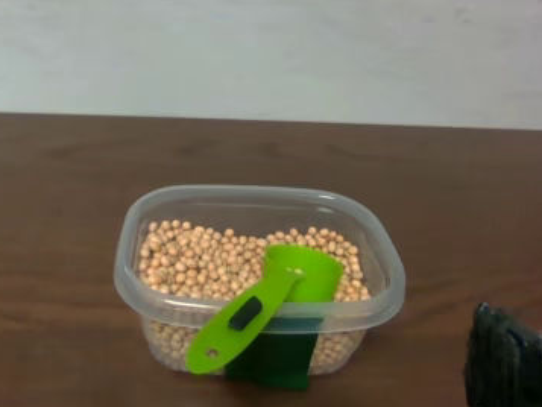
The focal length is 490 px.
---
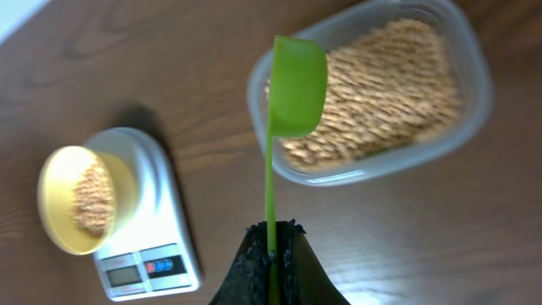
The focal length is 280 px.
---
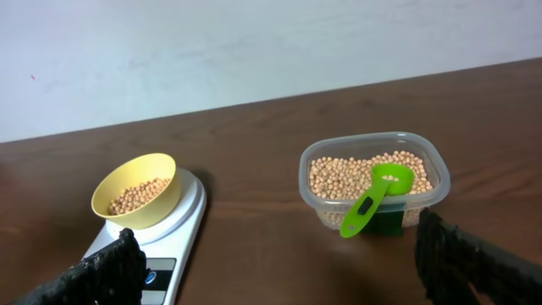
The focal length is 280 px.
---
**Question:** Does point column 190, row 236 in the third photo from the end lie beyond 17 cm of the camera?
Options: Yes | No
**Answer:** Yes

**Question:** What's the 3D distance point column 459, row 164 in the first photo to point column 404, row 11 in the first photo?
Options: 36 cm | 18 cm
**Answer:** 18 cm

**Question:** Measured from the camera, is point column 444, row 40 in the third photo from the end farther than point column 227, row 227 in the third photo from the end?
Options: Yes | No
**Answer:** Yes

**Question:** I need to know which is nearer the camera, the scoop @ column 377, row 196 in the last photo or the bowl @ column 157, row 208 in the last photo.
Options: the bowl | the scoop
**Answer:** the scoop

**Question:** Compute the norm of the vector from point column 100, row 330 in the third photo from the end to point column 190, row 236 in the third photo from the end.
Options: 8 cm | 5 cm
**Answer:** 8 cm

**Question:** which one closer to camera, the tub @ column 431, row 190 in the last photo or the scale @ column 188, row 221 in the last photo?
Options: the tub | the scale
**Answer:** the tub

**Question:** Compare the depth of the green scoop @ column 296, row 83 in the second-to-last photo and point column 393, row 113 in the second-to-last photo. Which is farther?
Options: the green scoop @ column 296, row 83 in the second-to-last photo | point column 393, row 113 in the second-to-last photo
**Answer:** point column 393, row 113 in the second-to-last photo

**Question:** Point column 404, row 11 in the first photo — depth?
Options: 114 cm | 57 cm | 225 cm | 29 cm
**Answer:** 57 cm

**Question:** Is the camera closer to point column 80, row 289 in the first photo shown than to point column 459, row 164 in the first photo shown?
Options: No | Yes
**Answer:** Yes

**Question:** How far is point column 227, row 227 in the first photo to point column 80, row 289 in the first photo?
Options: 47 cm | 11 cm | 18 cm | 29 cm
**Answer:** 11 cm

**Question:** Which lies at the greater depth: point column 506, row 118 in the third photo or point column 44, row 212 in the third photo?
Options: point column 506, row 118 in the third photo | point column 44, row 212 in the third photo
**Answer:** point column 44, row 212 in the third photo

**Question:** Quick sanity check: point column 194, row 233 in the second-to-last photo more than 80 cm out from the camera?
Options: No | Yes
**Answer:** No

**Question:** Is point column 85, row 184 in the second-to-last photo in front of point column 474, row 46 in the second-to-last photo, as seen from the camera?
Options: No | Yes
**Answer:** No

